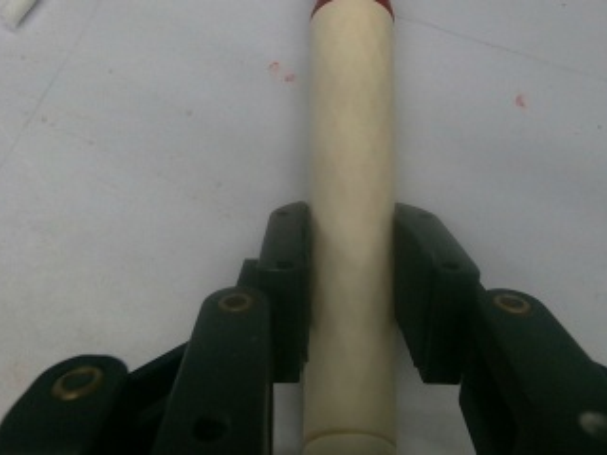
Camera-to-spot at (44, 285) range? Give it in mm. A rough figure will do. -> 111 mm
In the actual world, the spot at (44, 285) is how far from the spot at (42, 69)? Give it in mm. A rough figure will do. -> 67 mm
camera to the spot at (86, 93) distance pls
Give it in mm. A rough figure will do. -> 125 mm
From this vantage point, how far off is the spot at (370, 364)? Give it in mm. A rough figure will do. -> 81 mm
